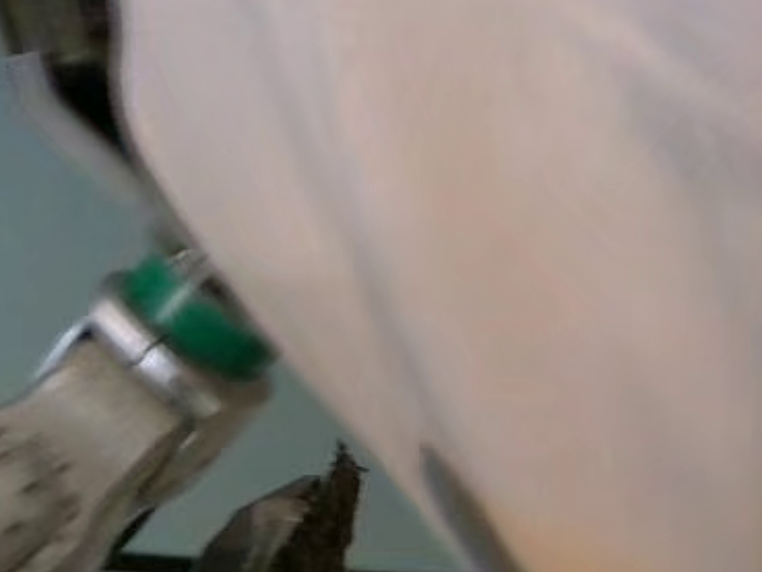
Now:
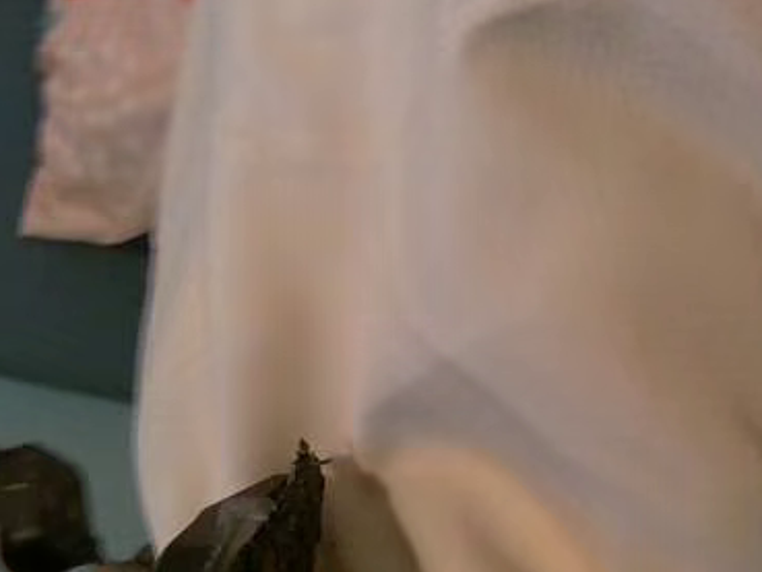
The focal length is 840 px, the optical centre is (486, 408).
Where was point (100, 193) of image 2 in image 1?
out of view
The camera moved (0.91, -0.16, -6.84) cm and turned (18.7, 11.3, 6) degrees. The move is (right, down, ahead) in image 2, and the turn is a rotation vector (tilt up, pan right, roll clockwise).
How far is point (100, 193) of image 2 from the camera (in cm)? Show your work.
In image 1: out of view, so can't triangulate
Depth by eye ≈ 60.5 cm
